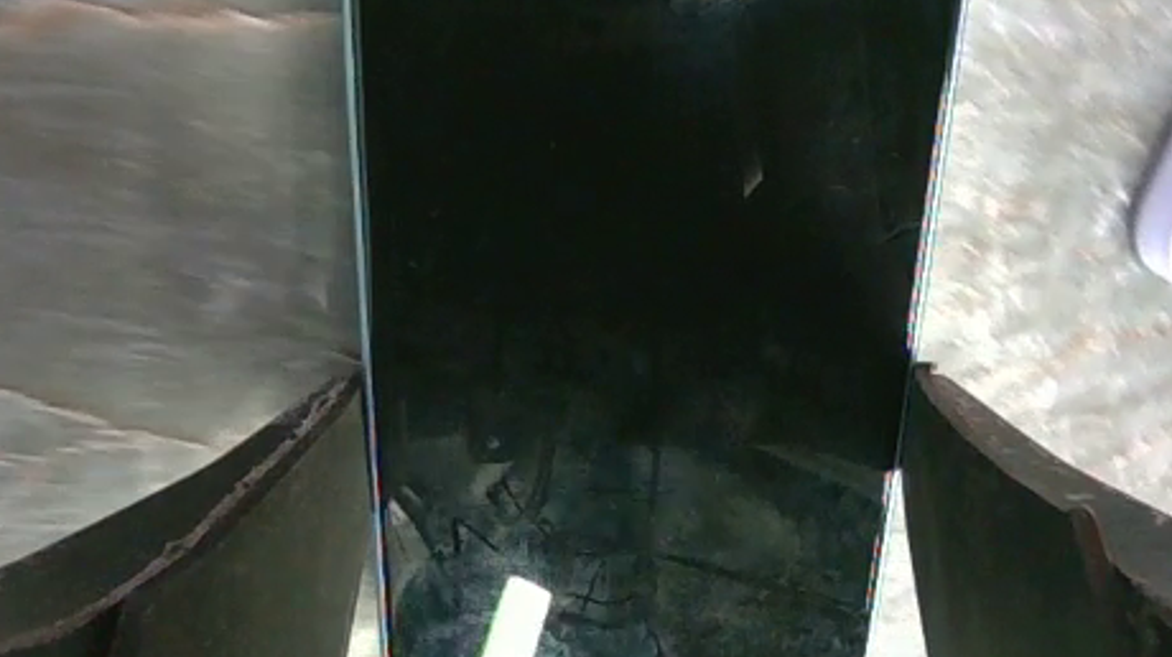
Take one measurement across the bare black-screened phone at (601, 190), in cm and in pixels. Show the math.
Physical size ≈ 6.9 cm
Endpoints: (357, 190), (931, 190)
Apparent size = 931 − 357 = 574 px
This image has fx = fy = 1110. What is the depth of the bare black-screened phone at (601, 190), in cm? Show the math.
Distance = focal length × physical size ÷ apparent size = 1110 × 6.9 ÷ 574 = 13.3 cm
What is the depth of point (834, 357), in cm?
14.2
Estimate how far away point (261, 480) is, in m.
0.10
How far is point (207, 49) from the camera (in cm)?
12.5
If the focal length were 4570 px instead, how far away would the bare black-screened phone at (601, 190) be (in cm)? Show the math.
Distance = focal length × physical size ÷ apparent size = 4570 × 6.9 ÷ 574 = 54.9 cm
